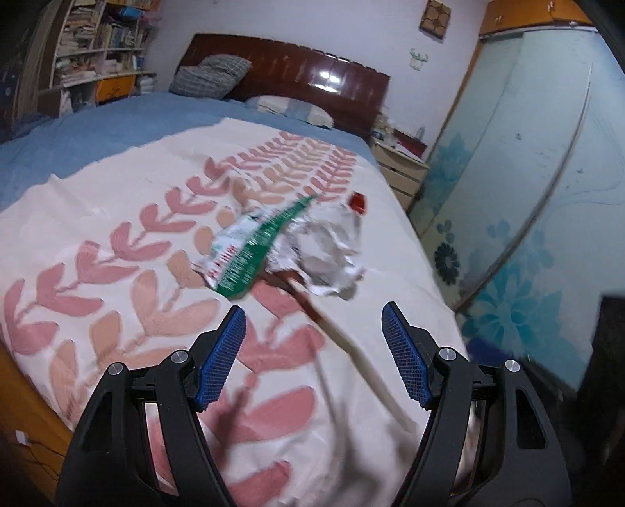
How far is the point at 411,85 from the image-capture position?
1.606 m

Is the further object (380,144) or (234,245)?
(380,144)

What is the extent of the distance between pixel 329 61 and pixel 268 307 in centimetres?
207.3

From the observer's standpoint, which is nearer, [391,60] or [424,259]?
[424,259]

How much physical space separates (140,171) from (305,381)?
1.763 feet

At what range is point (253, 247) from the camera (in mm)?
271

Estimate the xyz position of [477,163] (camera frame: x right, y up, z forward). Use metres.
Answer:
(1.058, 0.555, 1.197)

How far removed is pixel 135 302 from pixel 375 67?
7.319 ft

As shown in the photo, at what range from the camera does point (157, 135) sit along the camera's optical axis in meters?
0.628

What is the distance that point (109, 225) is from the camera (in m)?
0.274

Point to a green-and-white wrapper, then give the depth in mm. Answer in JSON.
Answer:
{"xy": [250, 254], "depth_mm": 266}

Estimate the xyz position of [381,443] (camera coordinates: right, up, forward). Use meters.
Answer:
(0.057, -0.158, 0.143)

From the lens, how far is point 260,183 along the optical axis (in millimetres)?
539

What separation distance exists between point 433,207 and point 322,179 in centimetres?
131.2

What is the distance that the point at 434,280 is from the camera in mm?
425

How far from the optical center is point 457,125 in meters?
1.527

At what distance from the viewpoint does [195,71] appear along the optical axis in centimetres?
126.5
